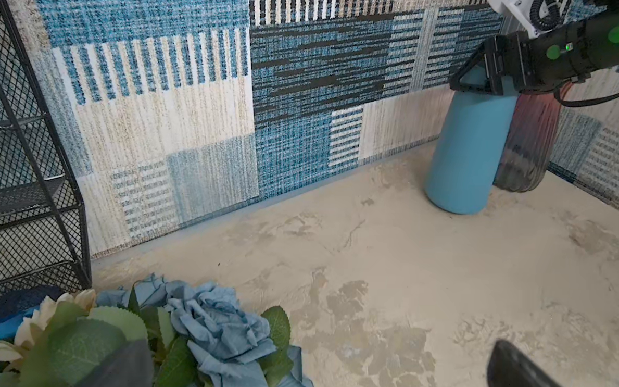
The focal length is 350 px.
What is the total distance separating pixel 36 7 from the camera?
0.324 m

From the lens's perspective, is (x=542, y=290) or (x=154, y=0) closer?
(x=154, y=0)

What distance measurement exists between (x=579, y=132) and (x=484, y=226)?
31.8cm

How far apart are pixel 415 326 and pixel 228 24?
1.337ft

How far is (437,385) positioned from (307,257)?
203mm

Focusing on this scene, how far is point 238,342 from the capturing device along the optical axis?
0.278 metres

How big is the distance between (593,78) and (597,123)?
0.077 m

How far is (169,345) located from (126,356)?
185mm

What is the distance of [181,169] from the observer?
0.496 metres

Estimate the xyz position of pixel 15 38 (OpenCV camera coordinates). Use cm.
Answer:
(-25.2, -12.5, 29.3)

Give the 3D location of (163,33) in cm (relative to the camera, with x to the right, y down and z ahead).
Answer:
(-16.8, -17.3, 39.2)

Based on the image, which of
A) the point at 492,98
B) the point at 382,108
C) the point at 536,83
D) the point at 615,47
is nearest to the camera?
the point at 615,47

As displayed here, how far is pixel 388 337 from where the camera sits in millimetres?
407

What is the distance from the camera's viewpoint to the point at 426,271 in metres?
0.479

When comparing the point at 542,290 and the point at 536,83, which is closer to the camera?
the point at 536,83

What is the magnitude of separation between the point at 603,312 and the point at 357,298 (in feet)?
1.010

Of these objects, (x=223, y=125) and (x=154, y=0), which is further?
(x=223, y=125)

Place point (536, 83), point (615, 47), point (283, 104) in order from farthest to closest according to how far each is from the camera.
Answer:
1. point (283, 104)
2. point (536, 83)
3. point (615, 47)

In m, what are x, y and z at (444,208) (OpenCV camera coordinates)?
(0.216, 0.020, 0.559)

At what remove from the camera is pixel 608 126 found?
617 mm

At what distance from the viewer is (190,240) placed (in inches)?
19.69

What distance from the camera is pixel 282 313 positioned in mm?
356

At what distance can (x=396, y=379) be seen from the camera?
14.72 inches
